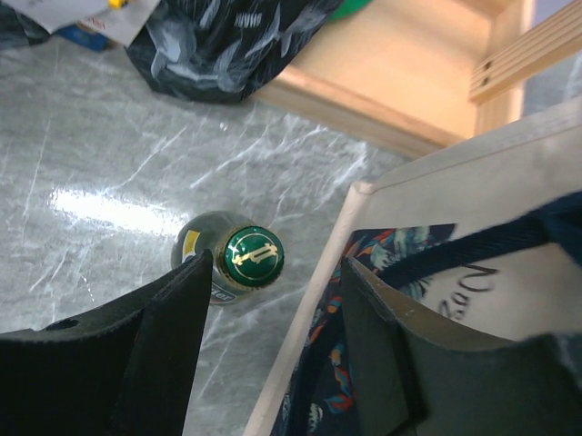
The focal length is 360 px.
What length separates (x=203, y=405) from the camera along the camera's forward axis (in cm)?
30.5

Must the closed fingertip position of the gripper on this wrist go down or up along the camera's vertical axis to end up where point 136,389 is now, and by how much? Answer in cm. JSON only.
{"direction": "down", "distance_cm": 2.0}

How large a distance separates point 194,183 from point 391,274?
0.678 ft

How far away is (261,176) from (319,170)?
0.061 metres

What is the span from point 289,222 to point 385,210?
9.4 centimetres

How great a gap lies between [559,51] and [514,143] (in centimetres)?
22.0

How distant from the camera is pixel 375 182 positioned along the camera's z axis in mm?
380

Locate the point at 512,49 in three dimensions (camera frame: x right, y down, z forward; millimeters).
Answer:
(239, -183, 378)

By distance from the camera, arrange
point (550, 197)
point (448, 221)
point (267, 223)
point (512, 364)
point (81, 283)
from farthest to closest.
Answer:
point (267, 223) > point (81, 283) > point (448, 221) > point (550, 197) > point (512, 364)

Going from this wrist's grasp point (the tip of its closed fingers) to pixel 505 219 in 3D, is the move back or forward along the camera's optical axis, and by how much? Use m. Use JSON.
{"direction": "forward", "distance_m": 0.027}

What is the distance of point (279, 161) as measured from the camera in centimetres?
35.1

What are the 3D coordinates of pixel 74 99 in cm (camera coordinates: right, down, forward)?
(-18.5, -10.4, 30.2)

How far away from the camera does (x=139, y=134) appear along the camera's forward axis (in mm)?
315

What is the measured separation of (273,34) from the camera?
263 mm

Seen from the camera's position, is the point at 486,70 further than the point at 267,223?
Yes

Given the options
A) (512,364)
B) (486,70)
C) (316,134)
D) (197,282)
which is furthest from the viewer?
(486,70)

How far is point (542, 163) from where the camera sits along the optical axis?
0.168 m

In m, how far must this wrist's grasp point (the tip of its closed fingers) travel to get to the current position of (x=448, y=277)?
0.100

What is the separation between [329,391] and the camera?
0.742 ft

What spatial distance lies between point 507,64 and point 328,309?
1.069 feet

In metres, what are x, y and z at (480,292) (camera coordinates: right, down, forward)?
(0.090, 0.034, 0.167)

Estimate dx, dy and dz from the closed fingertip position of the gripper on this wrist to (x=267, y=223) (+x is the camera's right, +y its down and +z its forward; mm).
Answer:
(-15, -14, 191)

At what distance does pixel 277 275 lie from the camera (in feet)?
0.485

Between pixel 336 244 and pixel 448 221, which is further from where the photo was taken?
pixel 336 244

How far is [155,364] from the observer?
9.0 cm

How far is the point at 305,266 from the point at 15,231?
0.245 metres

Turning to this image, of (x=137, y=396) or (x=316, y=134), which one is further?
(x=316, y=134)
